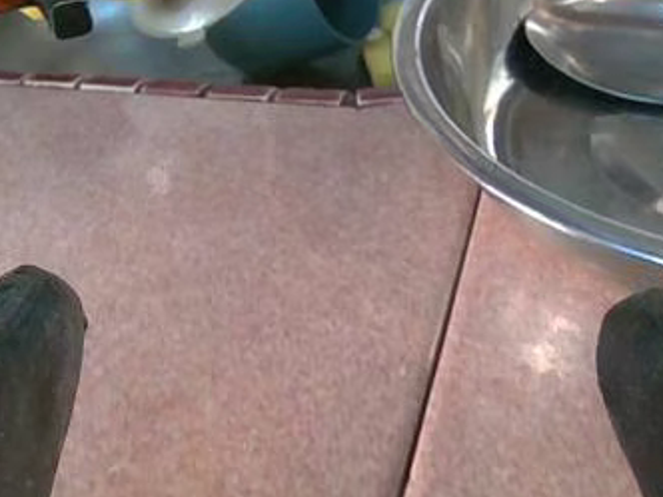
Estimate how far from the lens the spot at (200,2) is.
303 mm
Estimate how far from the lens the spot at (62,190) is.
203 mm
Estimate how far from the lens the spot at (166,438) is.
145 mm
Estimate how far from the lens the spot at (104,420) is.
150 mm
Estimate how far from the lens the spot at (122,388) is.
155 mm
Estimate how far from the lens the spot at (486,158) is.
147 mm
